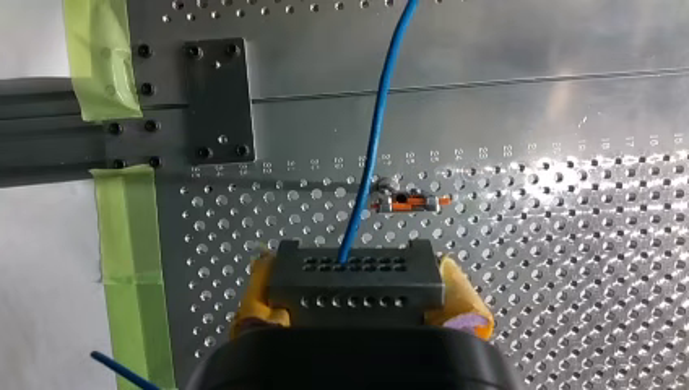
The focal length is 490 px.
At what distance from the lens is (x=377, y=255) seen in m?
0.126

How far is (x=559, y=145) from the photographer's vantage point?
40.5 centimetres

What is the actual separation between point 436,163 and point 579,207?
12.5 cm

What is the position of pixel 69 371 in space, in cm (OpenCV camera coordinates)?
(-24.0, 14.0, 42.4)

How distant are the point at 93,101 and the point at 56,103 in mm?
36

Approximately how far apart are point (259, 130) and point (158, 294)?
0.536 feet

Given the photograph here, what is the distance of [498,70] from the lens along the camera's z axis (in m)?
0.400

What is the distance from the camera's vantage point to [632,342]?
41.9cm

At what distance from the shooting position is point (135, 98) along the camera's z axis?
40.3 cm

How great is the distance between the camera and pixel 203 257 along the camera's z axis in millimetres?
413

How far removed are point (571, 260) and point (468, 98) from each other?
0.531 ft

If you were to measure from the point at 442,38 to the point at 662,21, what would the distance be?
0.178 meters

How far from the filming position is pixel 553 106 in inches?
15.83

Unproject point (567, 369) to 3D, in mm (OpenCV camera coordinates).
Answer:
(189, 138, 421)

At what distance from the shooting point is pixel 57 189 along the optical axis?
41.0 centimetres

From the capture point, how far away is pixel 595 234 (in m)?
0.414

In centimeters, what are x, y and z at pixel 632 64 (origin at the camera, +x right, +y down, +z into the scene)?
(23.3, -11.7, 39.9)

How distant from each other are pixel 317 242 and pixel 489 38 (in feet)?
0.718
